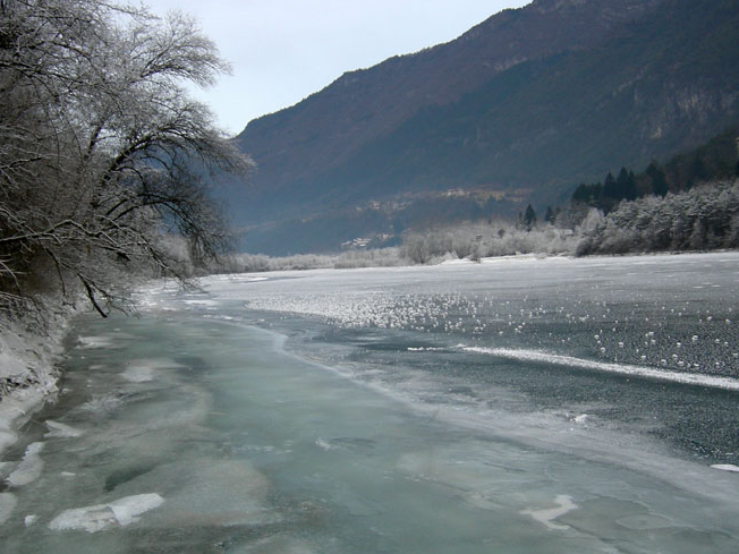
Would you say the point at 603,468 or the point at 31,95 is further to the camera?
the point at 31,95

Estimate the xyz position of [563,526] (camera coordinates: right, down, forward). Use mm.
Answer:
(1632, 2102, 5082)

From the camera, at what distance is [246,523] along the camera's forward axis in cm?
510

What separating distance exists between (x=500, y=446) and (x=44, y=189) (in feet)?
26.1

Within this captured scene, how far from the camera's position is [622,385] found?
1044cm

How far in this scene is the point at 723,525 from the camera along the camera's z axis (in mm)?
5039

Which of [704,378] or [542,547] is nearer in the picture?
[542,547]

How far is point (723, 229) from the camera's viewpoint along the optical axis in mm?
80392

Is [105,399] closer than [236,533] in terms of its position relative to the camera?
No

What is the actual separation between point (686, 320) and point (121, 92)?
629 inches

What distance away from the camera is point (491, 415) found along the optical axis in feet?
28.8

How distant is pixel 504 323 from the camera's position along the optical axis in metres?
19.6

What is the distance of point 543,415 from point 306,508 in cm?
448

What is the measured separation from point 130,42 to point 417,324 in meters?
12.6

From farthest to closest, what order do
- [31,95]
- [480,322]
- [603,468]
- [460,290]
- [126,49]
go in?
[460,290]
[480,322]
[126,49]
[31,95]
[603,468]

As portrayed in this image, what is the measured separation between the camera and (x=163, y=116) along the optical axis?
15778 mm

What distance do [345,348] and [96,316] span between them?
18336 millimetres

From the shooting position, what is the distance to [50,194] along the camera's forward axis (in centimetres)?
934

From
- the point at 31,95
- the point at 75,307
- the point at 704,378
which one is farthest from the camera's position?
the point at 75,307

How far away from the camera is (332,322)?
23.2 m

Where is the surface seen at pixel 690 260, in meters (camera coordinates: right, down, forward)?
(33.74, -1.81, 63.80)

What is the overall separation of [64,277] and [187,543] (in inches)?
382

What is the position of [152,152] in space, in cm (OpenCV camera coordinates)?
(-643, -369, 1703)
